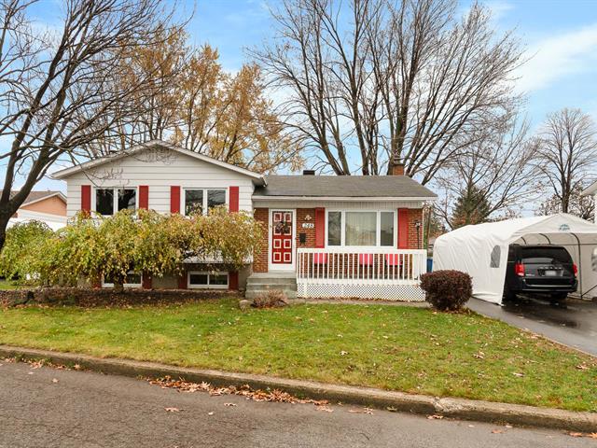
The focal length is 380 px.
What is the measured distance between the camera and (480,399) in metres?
4.33

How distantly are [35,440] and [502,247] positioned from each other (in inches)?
491

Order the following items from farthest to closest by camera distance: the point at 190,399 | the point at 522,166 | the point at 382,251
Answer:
the point at 522,166 > the point at 382,251 > the point at 190,399

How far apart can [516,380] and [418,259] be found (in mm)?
6356

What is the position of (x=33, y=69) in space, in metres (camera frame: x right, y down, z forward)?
(-7.18, -4.18, 10.41)

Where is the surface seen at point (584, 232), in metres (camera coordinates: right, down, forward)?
(8.88, 0.28, 11.95)

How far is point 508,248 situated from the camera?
12.5 m

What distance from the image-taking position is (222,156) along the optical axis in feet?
83.7

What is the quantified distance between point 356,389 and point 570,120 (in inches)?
1698

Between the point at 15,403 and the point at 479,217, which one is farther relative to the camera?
the point at 479,217

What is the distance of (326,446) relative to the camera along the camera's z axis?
3436mm

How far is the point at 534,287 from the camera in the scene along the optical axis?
12344mm

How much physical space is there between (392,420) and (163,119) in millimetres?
15337

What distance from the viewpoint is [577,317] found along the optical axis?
33.4 feet

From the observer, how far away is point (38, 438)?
3412 millimetres

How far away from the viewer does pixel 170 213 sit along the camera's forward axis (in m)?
12.2

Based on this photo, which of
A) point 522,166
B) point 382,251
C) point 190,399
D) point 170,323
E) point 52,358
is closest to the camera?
point 190,399

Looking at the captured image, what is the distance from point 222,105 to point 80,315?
739 inches

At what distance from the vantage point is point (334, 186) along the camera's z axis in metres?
14.9

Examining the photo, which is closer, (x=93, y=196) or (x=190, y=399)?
(x=190, y=399)

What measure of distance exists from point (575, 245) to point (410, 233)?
6487 millimetres

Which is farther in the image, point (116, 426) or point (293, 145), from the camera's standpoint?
point (293, 145)

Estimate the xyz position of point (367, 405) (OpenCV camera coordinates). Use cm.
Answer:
(78, 207, 438)
